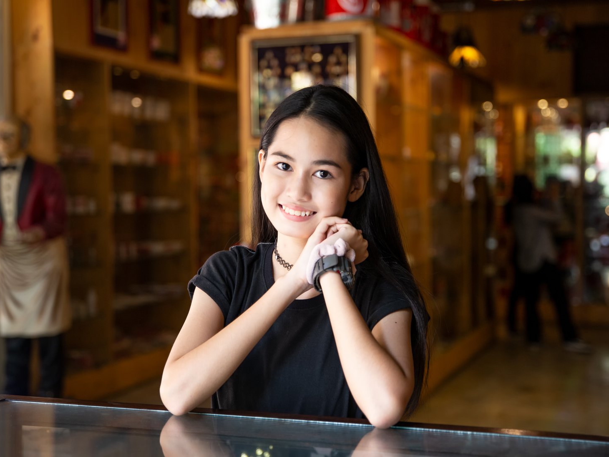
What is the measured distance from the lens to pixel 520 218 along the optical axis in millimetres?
7614

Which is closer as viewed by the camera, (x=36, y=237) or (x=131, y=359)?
(x=36, y=237)

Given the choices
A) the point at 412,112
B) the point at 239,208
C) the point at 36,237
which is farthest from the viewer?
the point at 239,208

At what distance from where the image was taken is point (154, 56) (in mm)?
5888

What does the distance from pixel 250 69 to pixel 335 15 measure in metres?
0.58

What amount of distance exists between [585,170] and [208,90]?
4.37 metres

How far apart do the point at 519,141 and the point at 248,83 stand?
5.19m

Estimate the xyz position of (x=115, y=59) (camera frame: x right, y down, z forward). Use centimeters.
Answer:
(-134, -120, 548)

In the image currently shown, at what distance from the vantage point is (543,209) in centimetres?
820

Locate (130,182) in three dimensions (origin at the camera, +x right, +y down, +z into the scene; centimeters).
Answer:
(-138, -36, 611)

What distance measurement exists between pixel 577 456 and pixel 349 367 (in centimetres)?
44

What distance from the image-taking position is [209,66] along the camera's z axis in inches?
258

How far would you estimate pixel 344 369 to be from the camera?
1446mm

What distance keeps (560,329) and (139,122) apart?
4509mm

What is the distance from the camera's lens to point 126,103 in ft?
19.1

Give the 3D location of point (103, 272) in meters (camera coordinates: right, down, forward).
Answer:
(-1.43, 0.31, 5.46)

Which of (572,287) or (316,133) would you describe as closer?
(316,133)

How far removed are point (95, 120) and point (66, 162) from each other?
14.7 inches

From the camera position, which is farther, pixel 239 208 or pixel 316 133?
pixel 239 208

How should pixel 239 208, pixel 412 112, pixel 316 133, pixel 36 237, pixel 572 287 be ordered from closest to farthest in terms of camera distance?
1. pixel 316 133
2. pixel 36 237
3. pixel 412 112
4. pixel 239 208
5. pixel 572 287

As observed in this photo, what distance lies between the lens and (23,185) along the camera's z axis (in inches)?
175

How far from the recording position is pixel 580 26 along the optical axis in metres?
8.71

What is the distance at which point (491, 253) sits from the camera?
814 cm
